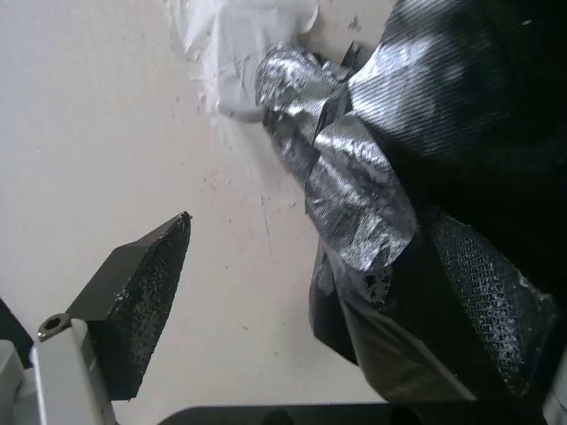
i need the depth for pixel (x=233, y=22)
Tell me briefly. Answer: It's roughly 14.9 cm from the lens.
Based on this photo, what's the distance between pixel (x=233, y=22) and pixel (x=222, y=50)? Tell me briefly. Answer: Approximately 1.3 cm.
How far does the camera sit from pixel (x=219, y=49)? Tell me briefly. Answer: Roughly 15.6 cm.
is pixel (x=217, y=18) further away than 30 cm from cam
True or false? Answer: False.
